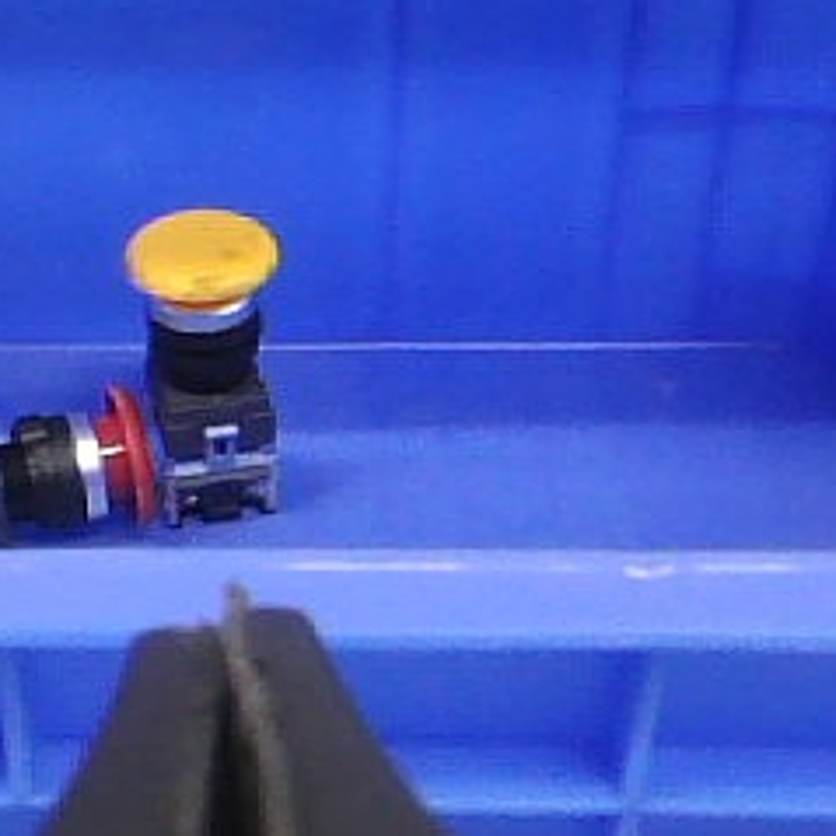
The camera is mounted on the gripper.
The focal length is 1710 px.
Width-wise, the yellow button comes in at 3.7 cm.
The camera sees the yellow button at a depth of 42.0 cm.
